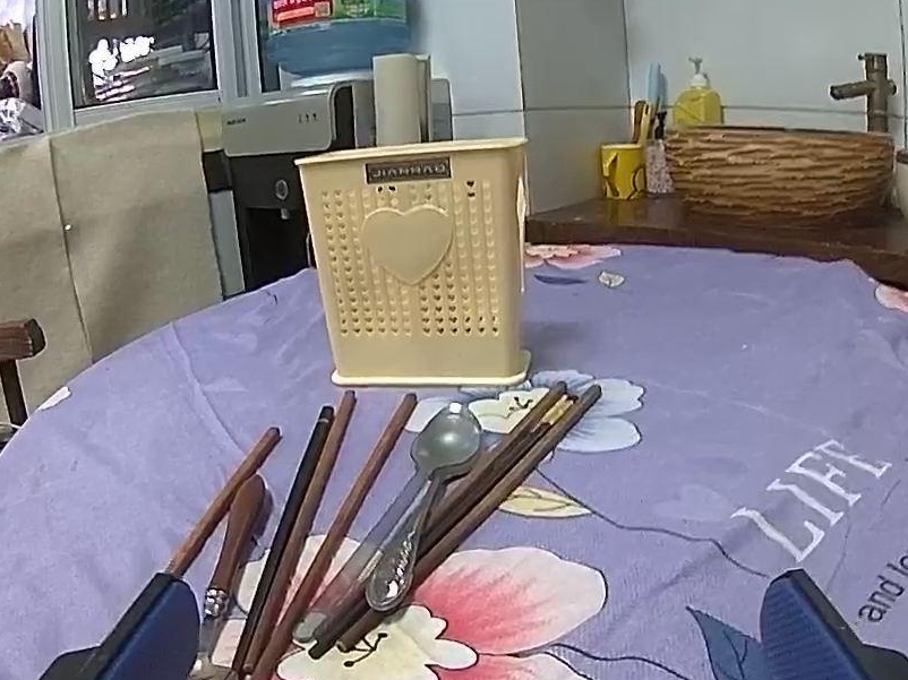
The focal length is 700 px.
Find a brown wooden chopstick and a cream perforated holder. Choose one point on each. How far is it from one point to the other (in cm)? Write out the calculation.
Brown wooden chopstick: at (555, 433), depth: about 37.9 cm
Cream perforated holder: at (417, 229), depth: about 42.4 cm
Gap across the image: about 14.6 cm
Depth gap = 42.4 - 37.9 = 4.5 cm
Distance = sqrt(gap across the image^2 + depth gap^2) = sqrt(14.6^2 + 4.5^2) = 15.3 cm
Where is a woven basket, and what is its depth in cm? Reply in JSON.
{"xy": [750, 173], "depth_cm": 90.2}
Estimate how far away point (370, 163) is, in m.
0.410
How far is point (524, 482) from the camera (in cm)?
33.8
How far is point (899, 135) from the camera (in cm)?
107.5
